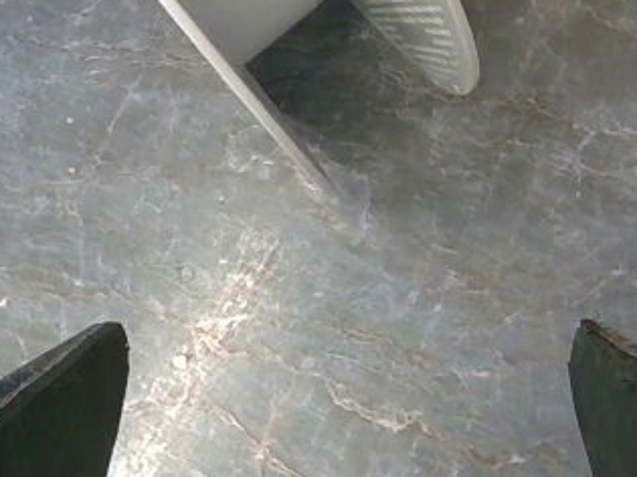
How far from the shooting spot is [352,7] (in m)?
0.380

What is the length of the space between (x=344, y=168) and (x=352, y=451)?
0.419ft

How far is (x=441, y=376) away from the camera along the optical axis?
342mm

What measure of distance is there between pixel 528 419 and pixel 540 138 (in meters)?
0.123

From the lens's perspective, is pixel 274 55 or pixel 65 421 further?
pixel 274 55

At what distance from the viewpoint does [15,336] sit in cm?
39.2

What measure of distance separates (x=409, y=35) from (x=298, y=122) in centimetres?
8.2

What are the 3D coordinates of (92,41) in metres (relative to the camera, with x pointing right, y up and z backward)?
(-0.115, 0.101, -0.410)

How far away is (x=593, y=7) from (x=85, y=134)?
251 mm

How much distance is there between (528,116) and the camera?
0.352 metres

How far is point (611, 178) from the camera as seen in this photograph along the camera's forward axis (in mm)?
339

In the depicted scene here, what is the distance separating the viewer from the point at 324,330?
0.357 meters

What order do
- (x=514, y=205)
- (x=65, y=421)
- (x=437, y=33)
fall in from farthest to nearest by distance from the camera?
(x=514, y=205) → (x=437, y=33) → (x=65, y=421)

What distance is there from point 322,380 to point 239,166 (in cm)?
10.9

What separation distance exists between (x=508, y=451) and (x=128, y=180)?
0.219 m

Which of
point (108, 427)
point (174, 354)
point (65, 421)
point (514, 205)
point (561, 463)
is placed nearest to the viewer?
point (65, 421)

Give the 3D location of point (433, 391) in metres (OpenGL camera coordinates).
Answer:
(0.050, -0.066, -0.342)

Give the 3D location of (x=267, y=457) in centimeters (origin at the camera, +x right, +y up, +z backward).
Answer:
(-2.2, -9.8, -35.3)

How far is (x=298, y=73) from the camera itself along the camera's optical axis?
38.1 centimetres

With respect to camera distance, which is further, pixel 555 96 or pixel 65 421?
pixel 555 96

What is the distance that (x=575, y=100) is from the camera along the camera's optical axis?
1.144 feet

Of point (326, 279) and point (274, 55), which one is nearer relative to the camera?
point (326, 279)

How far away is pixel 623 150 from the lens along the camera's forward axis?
34.0cm
